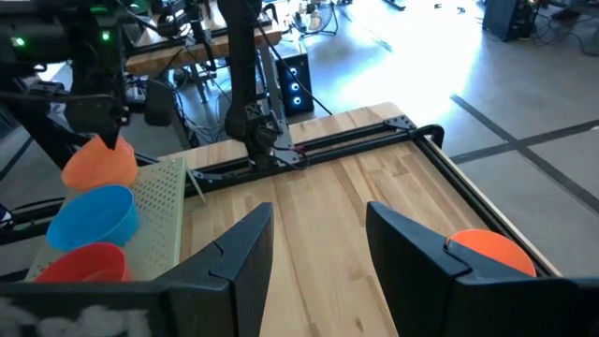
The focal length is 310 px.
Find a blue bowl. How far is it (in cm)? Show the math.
Pixel: (98, 218)
Edge pixels: (52, 221), (137, 213)
Apparent span = √((137 − 52)² + (221 − 213)²) = 85 px
Physical span ≈ 12.5 cm
Depth = focal length × physical span ÷ apparent span = 310 × 12.5 ÷ 85 = 45.6 cm
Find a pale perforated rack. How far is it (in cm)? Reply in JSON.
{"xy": [153, 248], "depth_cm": 43.5}
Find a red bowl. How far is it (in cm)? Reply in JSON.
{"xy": [94, 263], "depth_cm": 39.9}
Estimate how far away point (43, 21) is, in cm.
32.9
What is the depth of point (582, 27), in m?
2.83
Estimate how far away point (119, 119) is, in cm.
44.1
